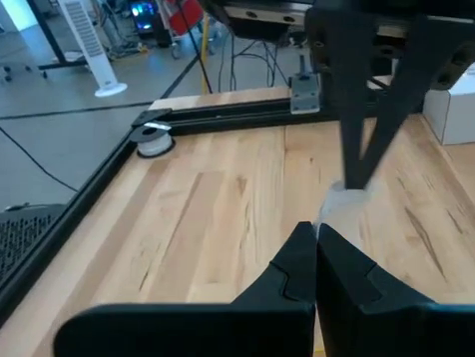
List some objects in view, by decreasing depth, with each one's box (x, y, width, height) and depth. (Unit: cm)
1. white tower fan: [60, 0, 68, 97]; 305.4 cm
2. white tape roll: [138, 133, 34, 24]; 53.8 cm

